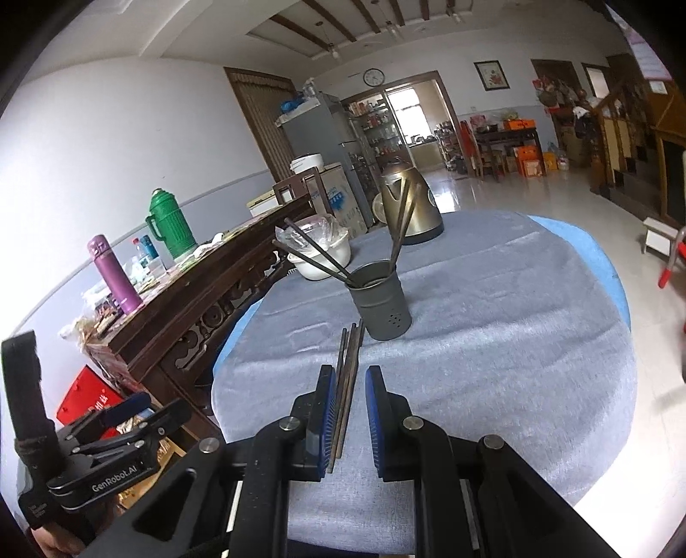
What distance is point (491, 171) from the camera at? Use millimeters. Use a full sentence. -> The camera is separated from point (491, 171) by 3419 mm.
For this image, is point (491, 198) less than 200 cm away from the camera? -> No
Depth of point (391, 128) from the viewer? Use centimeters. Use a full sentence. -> In this image, the depth of point (391, 128) is roughly 384.7 cm.
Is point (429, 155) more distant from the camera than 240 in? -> No
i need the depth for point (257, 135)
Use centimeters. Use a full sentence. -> Measured from the camera, point (257, 135) is 226.4 cm away.
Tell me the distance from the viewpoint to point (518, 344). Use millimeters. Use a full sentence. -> Seen from the camera, point (518, 344) lies at a depth of 284 mm.
